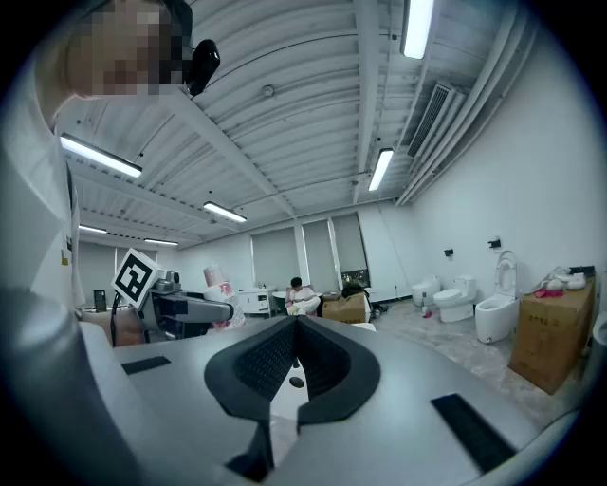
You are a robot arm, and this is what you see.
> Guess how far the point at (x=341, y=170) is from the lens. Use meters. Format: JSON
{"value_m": 2.40}
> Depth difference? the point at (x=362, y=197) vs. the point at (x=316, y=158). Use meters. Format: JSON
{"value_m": 1.42}
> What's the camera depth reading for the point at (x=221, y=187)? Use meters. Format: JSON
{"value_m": 2.31}
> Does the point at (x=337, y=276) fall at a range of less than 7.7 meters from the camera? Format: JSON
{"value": true}
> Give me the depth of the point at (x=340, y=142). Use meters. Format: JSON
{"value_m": 1.75}
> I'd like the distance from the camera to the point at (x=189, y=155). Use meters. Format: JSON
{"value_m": 1.42}
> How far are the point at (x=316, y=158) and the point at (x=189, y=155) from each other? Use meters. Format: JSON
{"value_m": 1.81}
